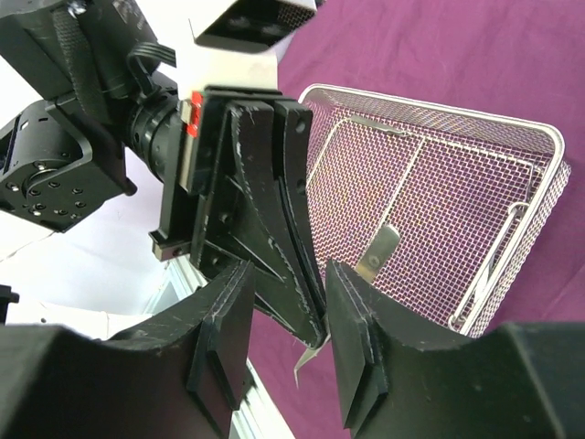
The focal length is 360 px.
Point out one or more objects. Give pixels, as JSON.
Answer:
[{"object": "tray", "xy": [430, 102]}, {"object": "small metal clip", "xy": [379, 251]}]

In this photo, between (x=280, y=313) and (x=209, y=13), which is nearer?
(x=209, y=13)

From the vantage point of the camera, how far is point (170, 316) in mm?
85

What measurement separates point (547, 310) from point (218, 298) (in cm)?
33.8

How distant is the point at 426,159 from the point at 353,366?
1.289ft

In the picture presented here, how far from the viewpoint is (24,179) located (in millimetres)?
219

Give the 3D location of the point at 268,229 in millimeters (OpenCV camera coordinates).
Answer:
(-11, 5, 171)

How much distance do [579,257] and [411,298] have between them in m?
0.16

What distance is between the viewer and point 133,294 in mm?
861

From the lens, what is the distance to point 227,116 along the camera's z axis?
0.16 metres

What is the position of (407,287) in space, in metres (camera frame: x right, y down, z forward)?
(0.134, 0.080, 0.414)

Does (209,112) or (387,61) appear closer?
(209,112)

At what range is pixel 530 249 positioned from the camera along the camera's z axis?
338mm

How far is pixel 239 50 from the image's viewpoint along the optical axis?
16.7 centimetres

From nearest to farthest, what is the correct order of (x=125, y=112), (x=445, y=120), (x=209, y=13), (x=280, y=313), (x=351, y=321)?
(x=351, y=321) < (x=209, y=13) < (x=280, y=313) < (x=125, y=112) < (x=445, y=120)

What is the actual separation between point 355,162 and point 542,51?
0.795ft

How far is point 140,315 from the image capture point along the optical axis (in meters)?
0.90

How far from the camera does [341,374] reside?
0.11 meters
